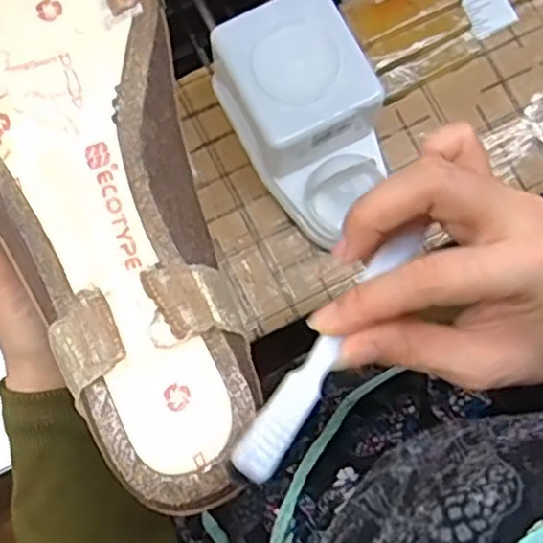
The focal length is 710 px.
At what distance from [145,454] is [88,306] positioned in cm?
5.6

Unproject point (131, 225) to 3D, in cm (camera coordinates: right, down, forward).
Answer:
(-5.2, -1.8, 25.9)

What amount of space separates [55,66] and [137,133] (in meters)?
0.039

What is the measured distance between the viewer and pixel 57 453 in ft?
1.000

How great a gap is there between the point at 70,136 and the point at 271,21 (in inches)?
11.90

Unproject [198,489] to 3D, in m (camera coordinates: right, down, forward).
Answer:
(-0.026, 0.075, 0.251)

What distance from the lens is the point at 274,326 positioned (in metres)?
0.599

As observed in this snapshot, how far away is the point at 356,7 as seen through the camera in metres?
0.609

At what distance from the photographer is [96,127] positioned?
0.831 ft

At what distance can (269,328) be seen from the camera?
1.963 ft

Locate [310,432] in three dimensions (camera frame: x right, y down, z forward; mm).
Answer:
(22, 92, 420)

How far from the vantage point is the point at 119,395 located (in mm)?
254

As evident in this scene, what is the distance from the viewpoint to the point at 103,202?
10.08 inches

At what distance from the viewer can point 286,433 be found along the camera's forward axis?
236 mm

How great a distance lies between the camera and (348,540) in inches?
9.82
